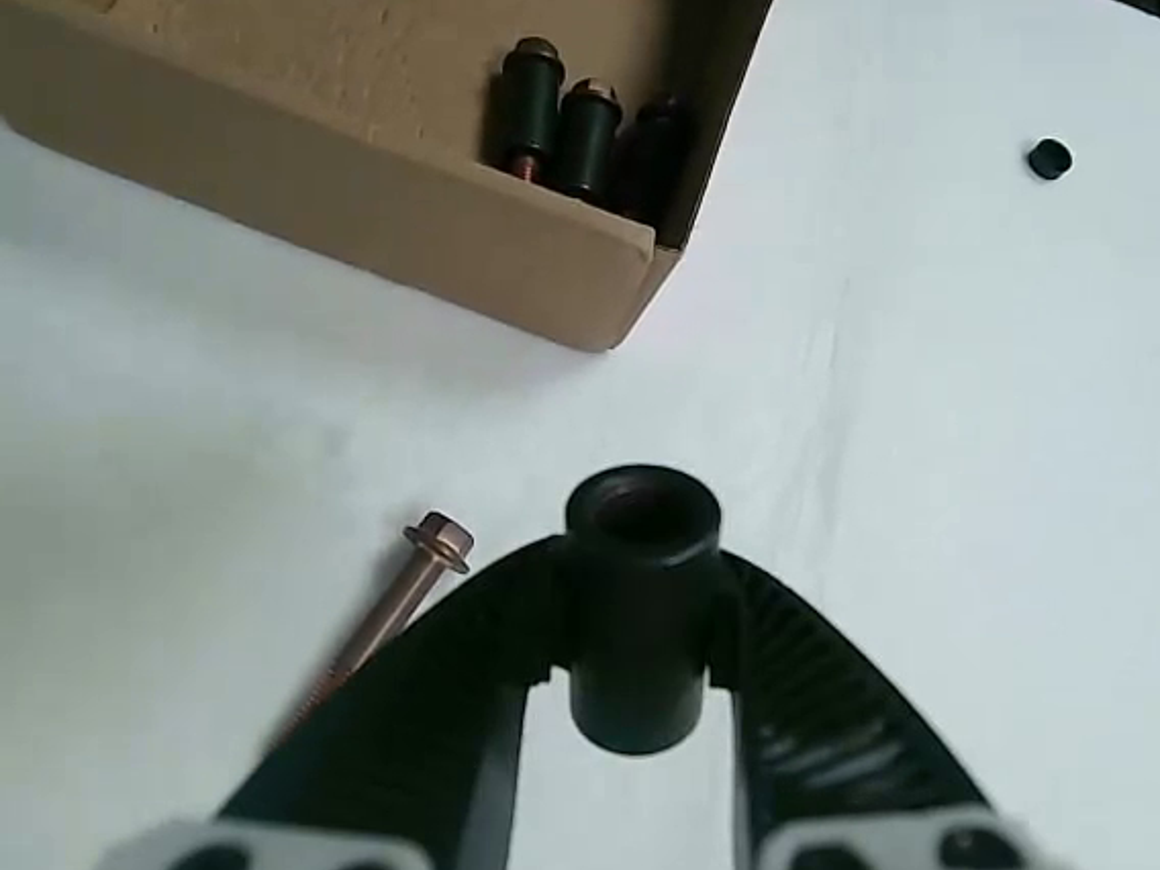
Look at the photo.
[request] Tell me the distance from the viewpoint to the black cylindrical sleeve located at (642, 564). Report lengths in mm.
[reply] 113
[request] Sanity check: how long is the black cylindrical sleeve located at (642, 564) really (mm)?
[reply] 42
[request] How wide must the gripper open to fit around the black cylindrical sleeve located at (642, 564) (mm)?
[reply] 19
